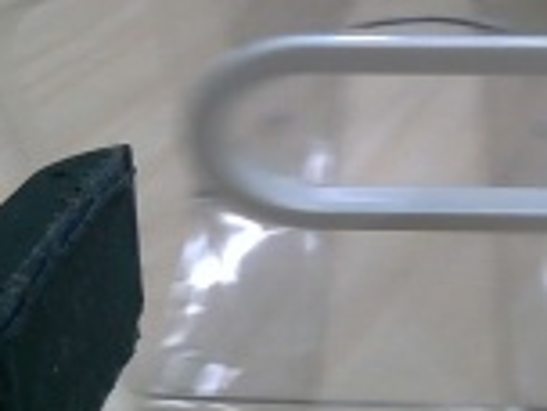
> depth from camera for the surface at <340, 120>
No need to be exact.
29 centimeters
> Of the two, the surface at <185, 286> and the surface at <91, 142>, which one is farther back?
The surface at <91, 142>
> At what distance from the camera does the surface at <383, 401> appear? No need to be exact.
22 centimeters
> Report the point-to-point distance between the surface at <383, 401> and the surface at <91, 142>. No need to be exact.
15 centimeters
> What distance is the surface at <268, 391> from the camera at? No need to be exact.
22 centimeters
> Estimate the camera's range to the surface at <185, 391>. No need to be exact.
23 centimeters
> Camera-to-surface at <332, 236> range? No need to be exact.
26 centimeters
